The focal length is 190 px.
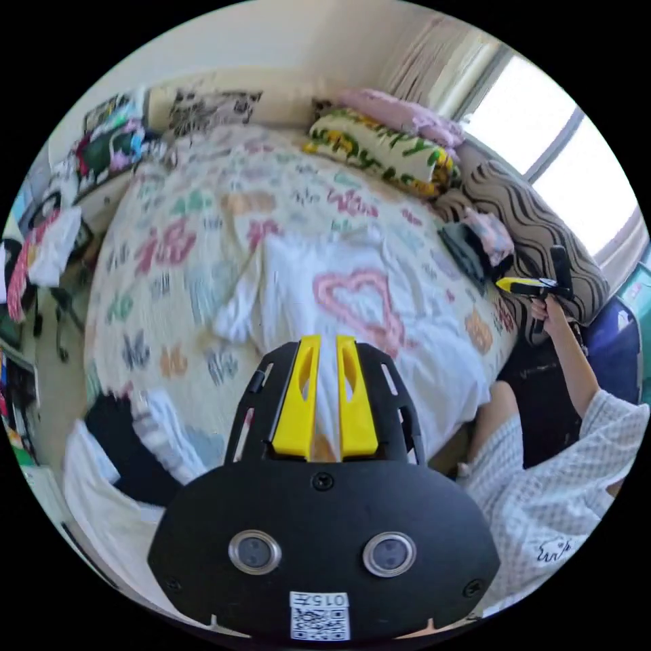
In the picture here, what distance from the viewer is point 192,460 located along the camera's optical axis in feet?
0.846

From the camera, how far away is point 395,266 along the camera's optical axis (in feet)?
1.960

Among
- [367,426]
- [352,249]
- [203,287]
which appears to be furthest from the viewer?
[352,249]

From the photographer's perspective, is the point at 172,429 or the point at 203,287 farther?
the point at 203,287

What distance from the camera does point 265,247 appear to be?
0.489 metres

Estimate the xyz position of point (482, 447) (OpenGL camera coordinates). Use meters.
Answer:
(0.496, -0.377, -0.424)

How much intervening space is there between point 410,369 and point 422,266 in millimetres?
420

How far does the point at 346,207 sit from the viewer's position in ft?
2.214

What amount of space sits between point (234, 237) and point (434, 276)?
70.9 cm

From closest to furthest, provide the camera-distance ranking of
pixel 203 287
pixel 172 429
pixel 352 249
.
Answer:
pixel 172 429
pixel 203 287
pixel 352 249

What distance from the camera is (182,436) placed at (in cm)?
27.0

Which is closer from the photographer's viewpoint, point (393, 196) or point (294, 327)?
point (294, 327)

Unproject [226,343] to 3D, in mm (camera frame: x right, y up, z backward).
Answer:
(-219, -25, -368)

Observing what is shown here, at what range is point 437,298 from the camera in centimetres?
60.5

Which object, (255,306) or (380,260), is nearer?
(255,306)

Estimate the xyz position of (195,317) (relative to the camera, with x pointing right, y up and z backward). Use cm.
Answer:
(-30.3, 3.3, -36.5)

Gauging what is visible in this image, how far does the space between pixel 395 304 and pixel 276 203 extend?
545mm

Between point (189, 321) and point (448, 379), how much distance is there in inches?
27.54

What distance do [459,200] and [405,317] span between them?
1055 millimetres

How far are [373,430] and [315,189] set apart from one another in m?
0.900

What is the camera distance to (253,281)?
0.440 metres

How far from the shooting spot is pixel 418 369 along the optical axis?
47.3 centimetres

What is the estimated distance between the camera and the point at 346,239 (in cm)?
58.6
